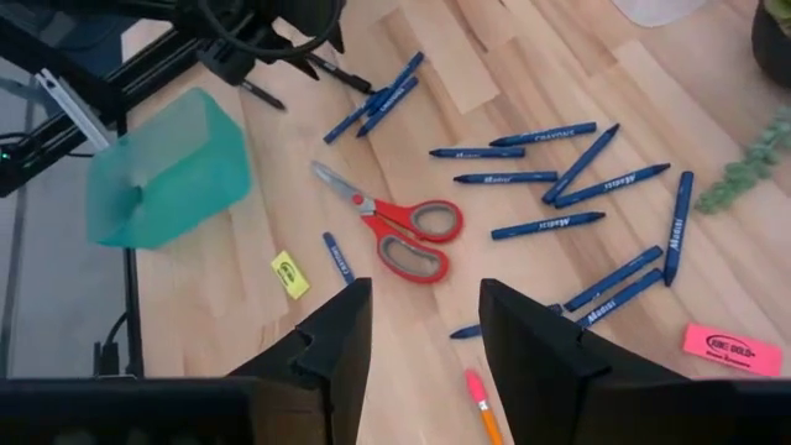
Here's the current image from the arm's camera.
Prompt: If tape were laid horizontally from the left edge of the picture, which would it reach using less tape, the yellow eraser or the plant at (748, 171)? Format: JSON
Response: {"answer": "the yellow eraser"}

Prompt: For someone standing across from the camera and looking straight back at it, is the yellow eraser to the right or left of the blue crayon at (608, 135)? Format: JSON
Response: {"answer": "right"}

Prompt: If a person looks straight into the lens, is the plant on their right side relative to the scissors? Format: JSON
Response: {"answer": "no"}

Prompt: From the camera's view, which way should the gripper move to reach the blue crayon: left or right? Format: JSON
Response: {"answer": "right"}

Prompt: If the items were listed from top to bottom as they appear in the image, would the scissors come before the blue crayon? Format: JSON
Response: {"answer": "no"}

